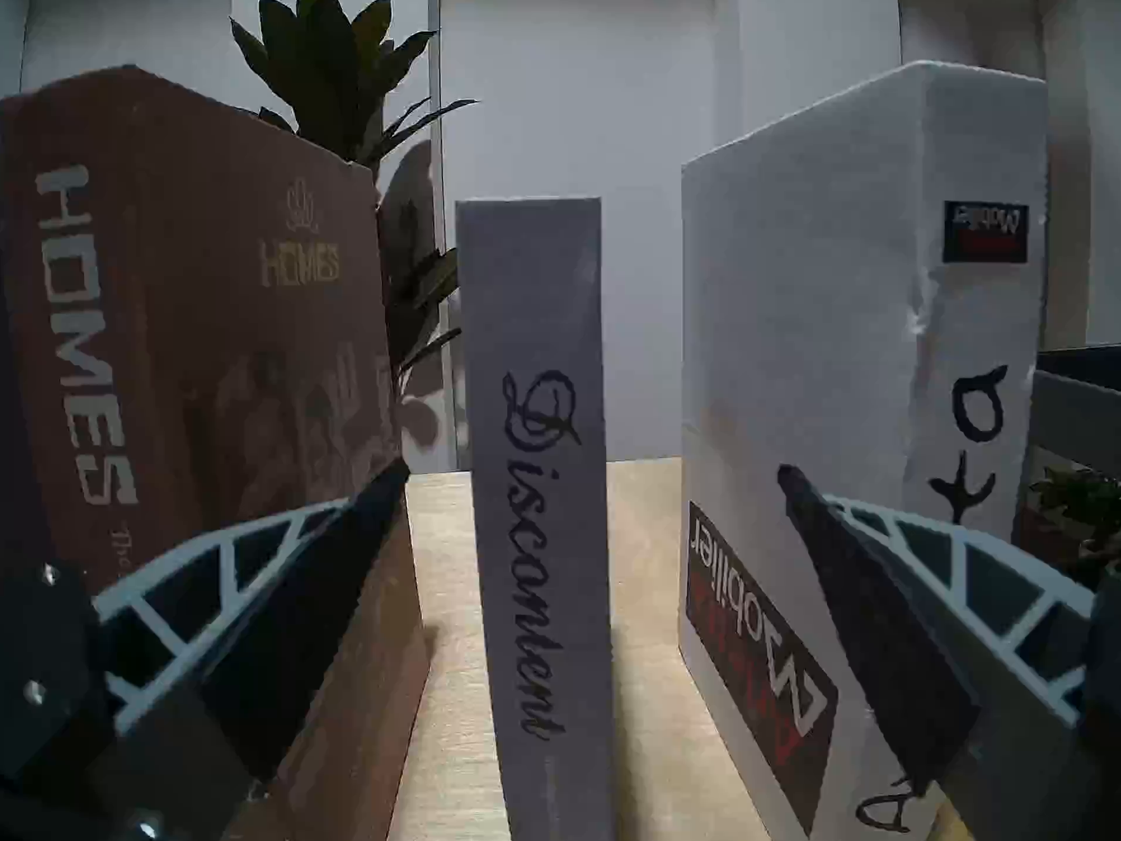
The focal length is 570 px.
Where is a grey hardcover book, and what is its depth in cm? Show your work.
Pixel: (529, 254)
Endpoints: (478, 564), (607, 560)
Span in pixels = sqrt((607 - 478)**2 + (564 - 560)**2) = 129 px
Actual span ~ 2.9 cm
Distance from the camera = focal length * actual span / span in pixels = 570 * 2.9 / 129 = 12.8 cm
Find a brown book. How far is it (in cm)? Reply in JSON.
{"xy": [194, 266], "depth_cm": 12.4}
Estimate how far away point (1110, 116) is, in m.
1.65
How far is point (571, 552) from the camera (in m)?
0.13
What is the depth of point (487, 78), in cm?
154.4
